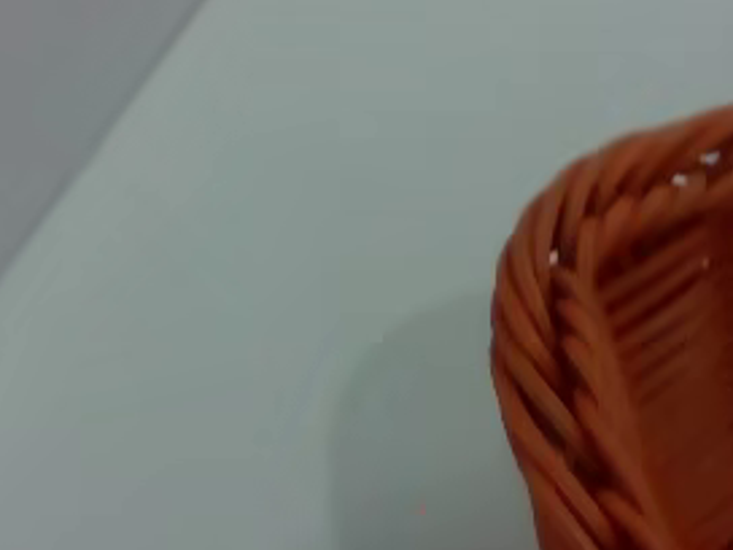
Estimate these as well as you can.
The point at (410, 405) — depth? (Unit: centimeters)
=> About 33.4 centimeters from the camera.
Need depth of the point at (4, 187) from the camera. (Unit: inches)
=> About 13.8 inches.
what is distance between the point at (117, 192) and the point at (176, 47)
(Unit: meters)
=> I get 0.041 meters.
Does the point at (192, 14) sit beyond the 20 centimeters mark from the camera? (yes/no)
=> Yes.
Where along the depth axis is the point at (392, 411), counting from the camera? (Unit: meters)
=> About 0.334 meters.
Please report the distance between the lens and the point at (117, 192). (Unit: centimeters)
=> It's roughly 37.1 centimeters from the lens.
